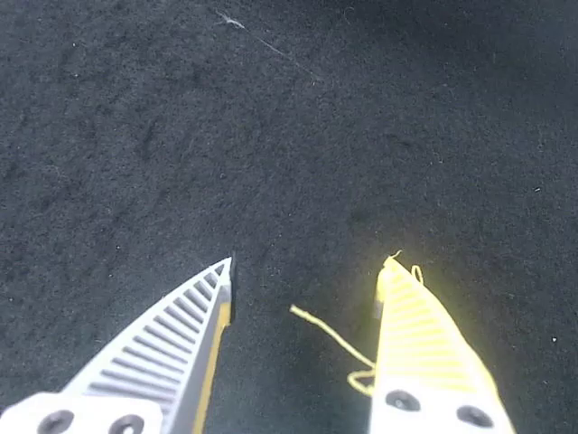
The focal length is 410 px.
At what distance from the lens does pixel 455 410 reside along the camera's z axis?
0.074 metres

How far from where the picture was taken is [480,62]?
0.289 m

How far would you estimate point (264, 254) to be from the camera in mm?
220

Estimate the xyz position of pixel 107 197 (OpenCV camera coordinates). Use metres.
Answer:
(-0.096, -0.010, 0.218)

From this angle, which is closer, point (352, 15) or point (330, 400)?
point (330, 400)

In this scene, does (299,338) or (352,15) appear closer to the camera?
(299,338)

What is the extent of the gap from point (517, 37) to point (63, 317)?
0.349 m

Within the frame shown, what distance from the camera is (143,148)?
0.230 m

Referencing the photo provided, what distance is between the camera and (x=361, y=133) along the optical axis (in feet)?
0.841

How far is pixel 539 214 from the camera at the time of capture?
0.826 ft

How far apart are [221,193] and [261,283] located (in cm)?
5.6

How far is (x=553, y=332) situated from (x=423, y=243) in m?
0.086

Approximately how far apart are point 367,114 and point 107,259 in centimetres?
17.5

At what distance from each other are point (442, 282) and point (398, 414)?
0.168m

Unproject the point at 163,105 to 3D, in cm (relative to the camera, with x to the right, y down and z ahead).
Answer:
(-7.4, -6.6, 24.3)

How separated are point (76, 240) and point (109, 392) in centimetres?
14.9

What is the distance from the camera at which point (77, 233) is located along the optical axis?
0.687 ft

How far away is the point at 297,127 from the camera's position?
0.829 ft

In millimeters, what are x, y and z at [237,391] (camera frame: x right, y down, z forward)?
(-24, 83, 194)

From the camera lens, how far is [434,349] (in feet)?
0.306
